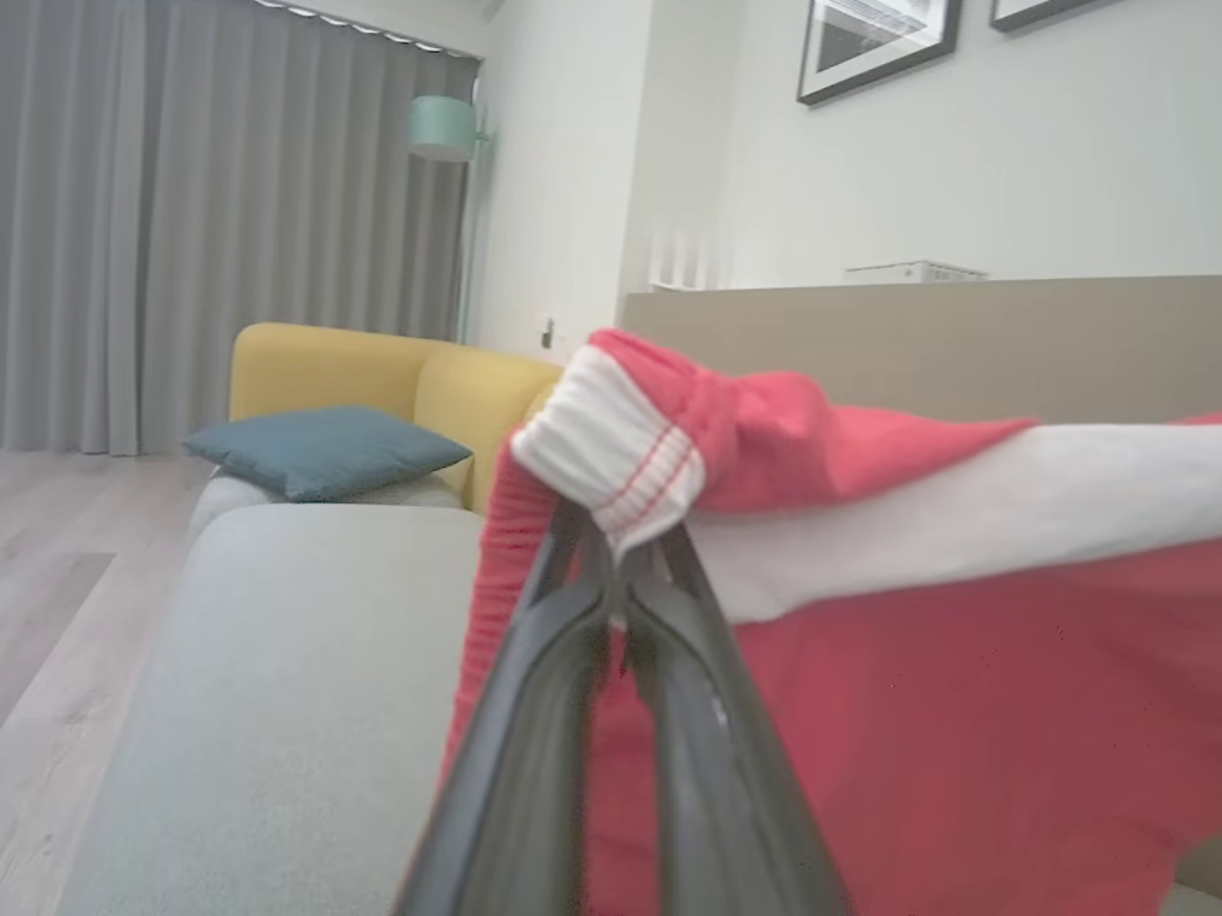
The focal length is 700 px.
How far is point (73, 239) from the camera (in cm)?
286.0
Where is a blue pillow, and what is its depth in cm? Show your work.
Position in the image: (336, 451)
Edges: (220, 464), (453, 442)
Apparent span = √((453 - 220)² + (464 - 442)²) = 234 px
Physical span ≈ 51.3 cm
Distance from the camera = focal length · physical span / apparent span = 700 · 51.3 / 234 = 153.5 cm
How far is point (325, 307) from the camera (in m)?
3.342
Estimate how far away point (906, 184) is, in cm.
133.4
